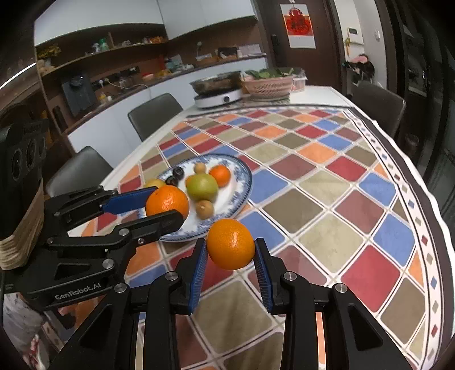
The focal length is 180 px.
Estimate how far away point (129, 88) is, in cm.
120.6
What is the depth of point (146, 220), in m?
0.11
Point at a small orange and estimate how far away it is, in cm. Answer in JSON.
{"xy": [231, 244], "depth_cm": 10.7}
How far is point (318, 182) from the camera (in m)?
0.26
